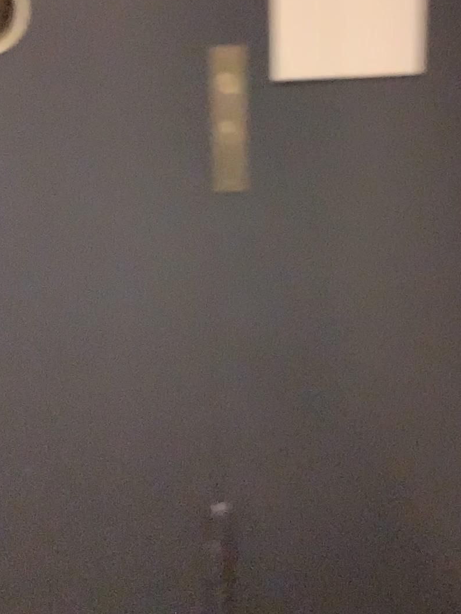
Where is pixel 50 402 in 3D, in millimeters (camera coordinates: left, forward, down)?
(384, 2036, 204)

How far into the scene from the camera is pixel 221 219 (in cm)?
195

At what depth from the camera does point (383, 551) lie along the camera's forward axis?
231 cm

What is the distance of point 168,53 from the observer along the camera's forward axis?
183cm

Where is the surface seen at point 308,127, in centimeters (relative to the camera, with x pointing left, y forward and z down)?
(-16, 194, -37)

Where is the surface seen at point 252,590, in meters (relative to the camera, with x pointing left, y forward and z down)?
(-0.05, 2.25, 0.65)

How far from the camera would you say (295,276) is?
201 cm

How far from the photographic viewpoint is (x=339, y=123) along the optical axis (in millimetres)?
1948

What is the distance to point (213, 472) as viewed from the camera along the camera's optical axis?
7.05 ft

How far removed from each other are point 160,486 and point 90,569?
0.25 metres

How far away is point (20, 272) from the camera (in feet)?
6.32

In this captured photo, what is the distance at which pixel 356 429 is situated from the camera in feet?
7.11

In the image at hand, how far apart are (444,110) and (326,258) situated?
15.4 inches

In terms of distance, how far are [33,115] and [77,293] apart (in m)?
0.38

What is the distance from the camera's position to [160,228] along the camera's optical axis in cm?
194
